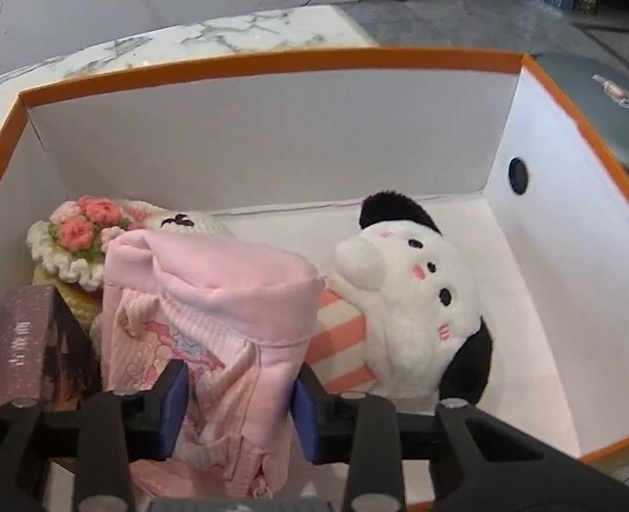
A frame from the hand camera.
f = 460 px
### For point [343, 221] and point [492, 369], which is farther from the camera?
point [343, 221]

### What's the depth of point [250, 17] in this frame, in centimeters? Number only.
53.0

### Answer this for the image: point [82, 67] closer to the camera than point [115, 300]?
no

